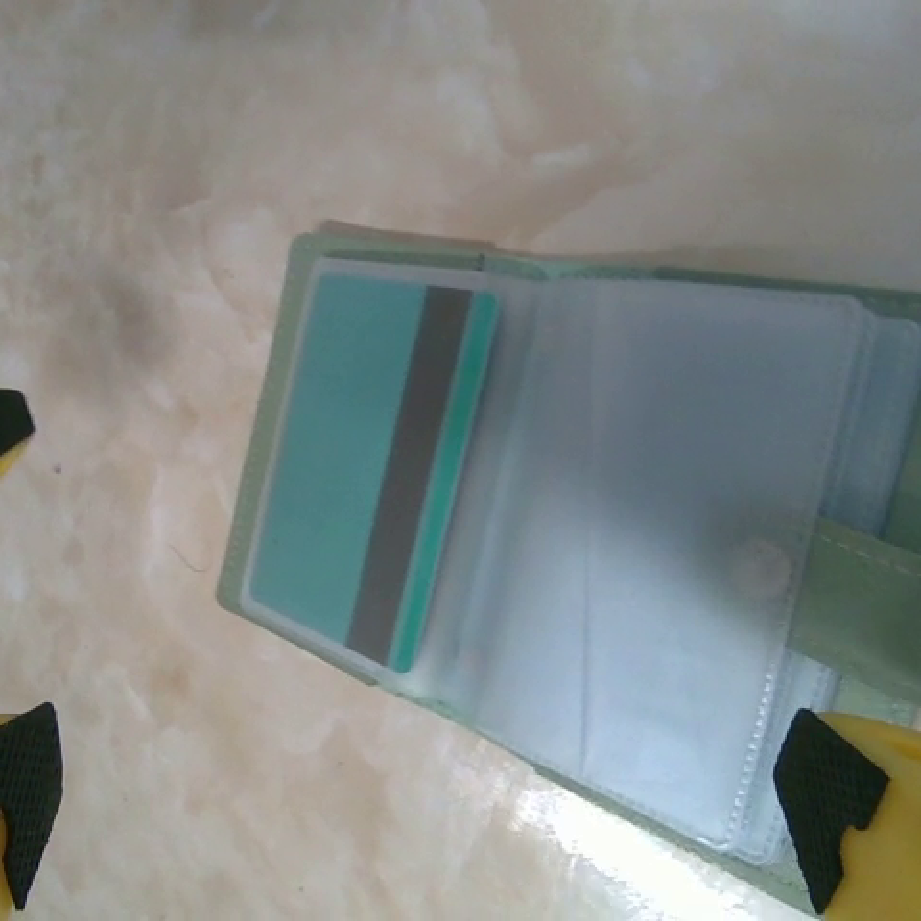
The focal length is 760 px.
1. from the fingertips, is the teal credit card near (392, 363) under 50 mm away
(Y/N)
N.
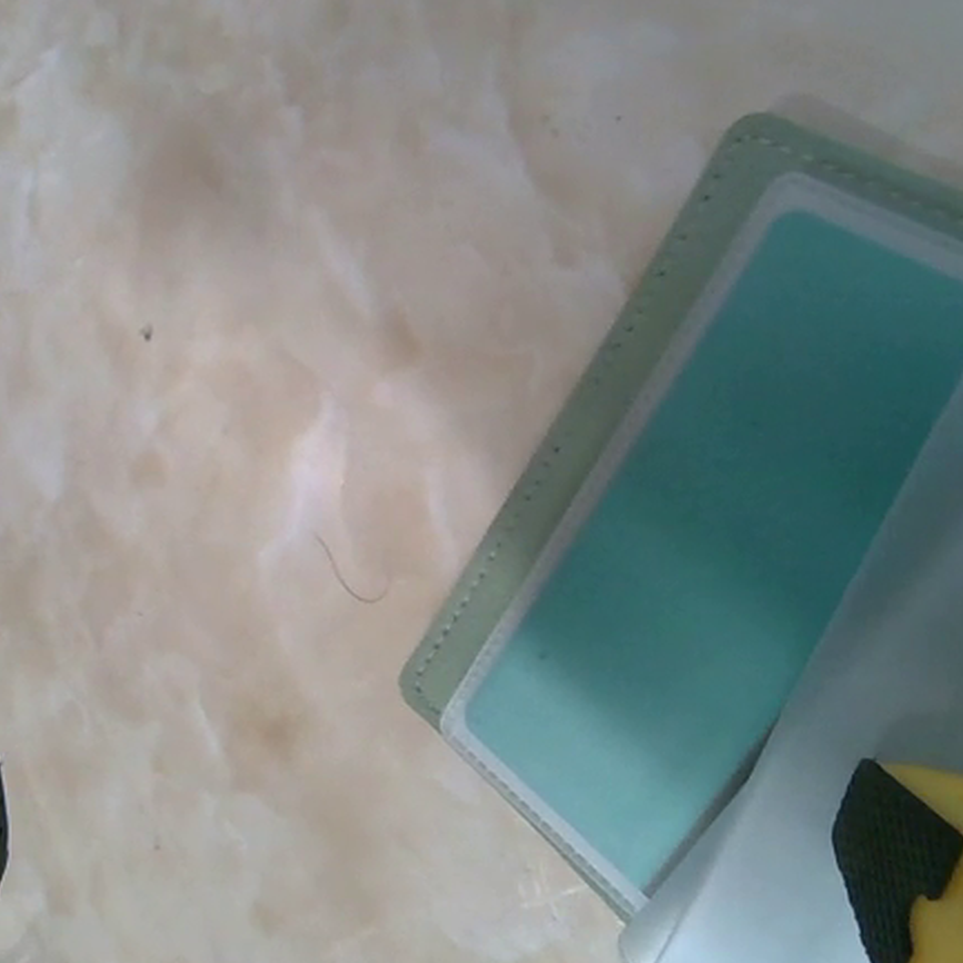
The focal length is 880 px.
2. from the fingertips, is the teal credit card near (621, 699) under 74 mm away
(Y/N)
Y.
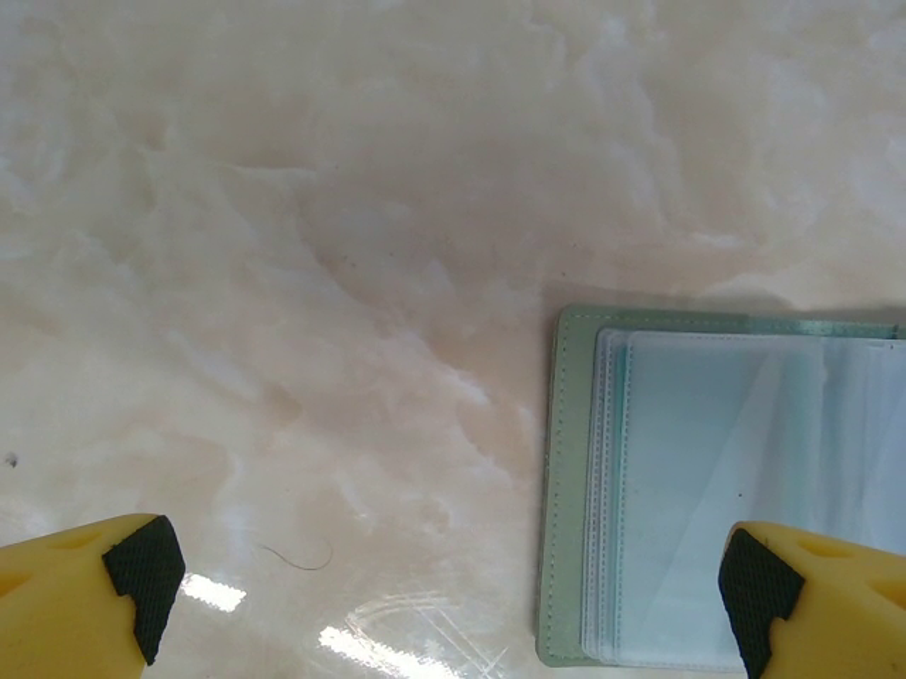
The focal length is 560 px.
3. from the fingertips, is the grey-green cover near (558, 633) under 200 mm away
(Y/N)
Y.
